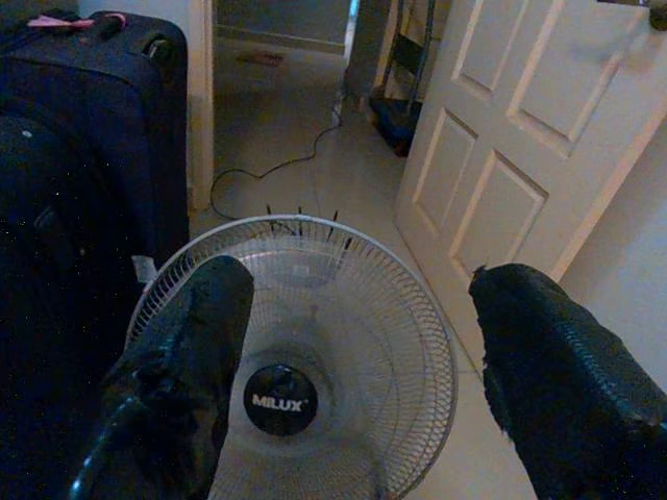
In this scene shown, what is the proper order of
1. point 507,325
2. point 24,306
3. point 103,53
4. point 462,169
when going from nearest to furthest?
point 507,325 → point 24,306 → point 103,53 → point 462,169

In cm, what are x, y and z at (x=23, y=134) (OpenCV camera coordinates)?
(-33.3, -11.9, 45.3)

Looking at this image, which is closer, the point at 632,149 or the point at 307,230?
the point at 307,230

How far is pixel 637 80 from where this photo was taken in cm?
66.2

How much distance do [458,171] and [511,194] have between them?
0.203 metres

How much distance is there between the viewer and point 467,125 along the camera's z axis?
104.9 centimetres

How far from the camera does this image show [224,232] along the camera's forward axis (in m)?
0.512

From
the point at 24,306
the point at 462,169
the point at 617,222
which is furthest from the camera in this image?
the point at 462,169

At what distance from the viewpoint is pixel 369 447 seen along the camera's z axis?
20.22 inches

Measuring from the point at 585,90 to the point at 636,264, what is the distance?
1.039 feet

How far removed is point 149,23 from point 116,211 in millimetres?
406

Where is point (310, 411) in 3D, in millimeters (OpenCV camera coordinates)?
(-28, 198, 504)

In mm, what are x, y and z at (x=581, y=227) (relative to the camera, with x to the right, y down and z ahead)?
(443, -32, 759)

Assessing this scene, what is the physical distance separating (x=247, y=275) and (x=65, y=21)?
0.819m

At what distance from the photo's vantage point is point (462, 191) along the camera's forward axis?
42.19 inches

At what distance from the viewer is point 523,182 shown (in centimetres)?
88.0

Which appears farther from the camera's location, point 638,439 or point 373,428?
point 373,428

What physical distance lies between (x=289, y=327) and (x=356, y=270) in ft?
0.358

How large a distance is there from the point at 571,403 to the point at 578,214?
0.808m

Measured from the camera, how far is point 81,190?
1.668ft

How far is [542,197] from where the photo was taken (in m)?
0.835

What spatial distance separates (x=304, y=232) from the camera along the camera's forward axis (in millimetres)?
508

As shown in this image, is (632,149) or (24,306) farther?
(632,149)
